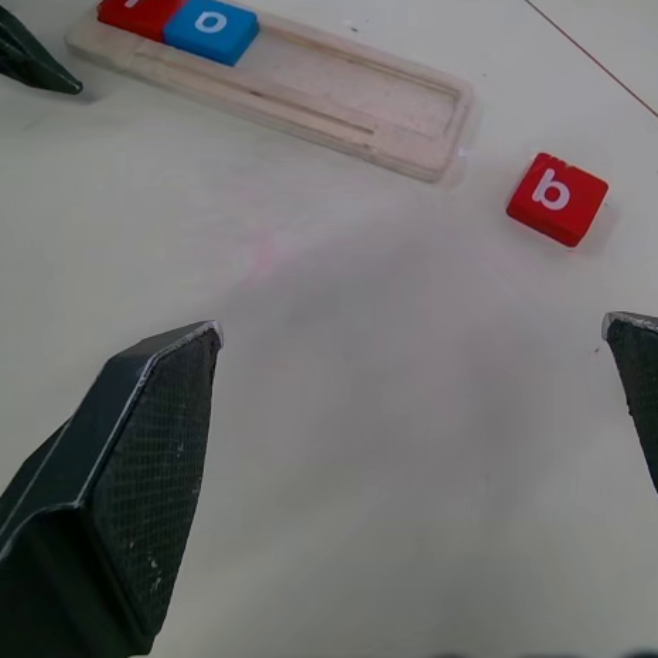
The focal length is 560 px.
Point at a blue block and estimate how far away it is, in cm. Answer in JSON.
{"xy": [212, 29], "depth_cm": 23.4}
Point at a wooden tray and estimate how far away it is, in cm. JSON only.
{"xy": [351, 98], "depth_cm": 22.9}
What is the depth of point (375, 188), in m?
0.22
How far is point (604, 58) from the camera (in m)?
0.26
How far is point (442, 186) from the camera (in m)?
0.22
